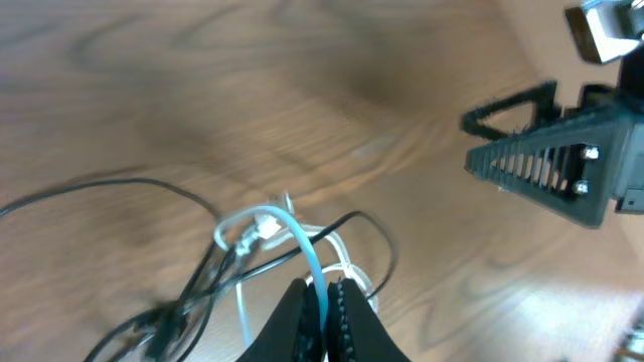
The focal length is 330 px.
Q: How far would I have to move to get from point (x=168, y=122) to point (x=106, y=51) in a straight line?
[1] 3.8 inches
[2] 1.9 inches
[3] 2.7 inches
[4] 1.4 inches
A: 1
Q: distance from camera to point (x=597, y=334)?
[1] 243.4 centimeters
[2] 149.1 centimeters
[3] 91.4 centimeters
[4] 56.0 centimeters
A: 4
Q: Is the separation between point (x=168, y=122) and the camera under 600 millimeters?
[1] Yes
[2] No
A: 1
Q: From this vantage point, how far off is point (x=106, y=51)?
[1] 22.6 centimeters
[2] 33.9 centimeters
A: 2
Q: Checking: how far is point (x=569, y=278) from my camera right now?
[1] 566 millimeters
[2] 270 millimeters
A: 1
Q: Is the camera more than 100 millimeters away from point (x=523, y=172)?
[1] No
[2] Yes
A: 2
